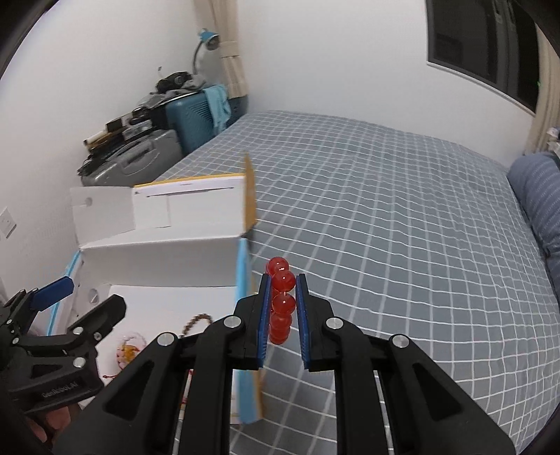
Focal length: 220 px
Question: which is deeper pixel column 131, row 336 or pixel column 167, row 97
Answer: Pixel column 167, row 97

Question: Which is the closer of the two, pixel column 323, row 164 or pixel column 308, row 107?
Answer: Pixel column 323, row 164

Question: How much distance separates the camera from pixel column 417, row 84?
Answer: 69.5cm

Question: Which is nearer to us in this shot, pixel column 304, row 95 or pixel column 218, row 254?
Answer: Pixel column 218, row 254

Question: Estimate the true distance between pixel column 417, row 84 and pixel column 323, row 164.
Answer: 66.1cm

